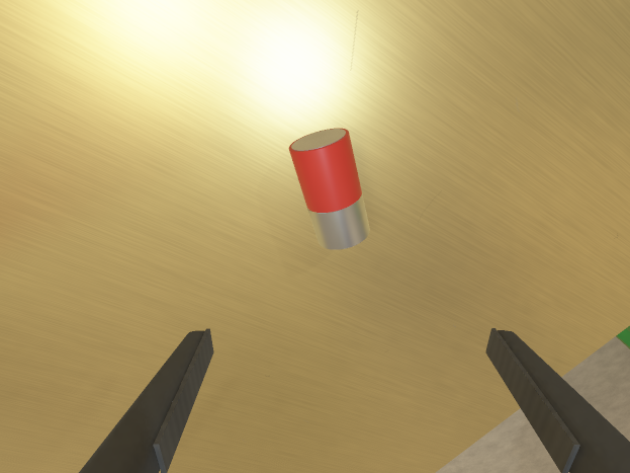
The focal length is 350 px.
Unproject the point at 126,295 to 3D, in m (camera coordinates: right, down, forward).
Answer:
(-0.132, 0.041, 0.244)

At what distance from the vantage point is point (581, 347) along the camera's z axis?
1.025 ft

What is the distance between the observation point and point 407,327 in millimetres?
282

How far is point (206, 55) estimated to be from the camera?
0.173 m

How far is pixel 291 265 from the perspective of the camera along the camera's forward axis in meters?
0.242

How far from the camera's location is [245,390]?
306mm

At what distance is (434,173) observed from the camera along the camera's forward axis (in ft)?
0.706

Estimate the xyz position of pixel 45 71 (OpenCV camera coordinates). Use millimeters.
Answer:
(-134, -82, 172)

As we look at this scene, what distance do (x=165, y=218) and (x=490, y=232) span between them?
21.8cm

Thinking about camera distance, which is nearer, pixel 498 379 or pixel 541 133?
pixel 541 133

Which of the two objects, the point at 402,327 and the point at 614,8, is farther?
the point at 402,327

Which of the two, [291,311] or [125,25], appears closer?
[125,25]

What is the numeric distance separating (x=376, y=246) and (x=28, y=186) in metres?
0.215

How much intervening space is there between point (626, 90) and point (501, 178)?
8.0cm

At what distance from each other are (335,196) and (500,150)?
111 mm

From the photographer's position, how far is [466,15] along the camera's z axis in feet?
0.568

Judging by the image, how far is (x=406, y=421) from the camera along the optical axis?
0.350 meters

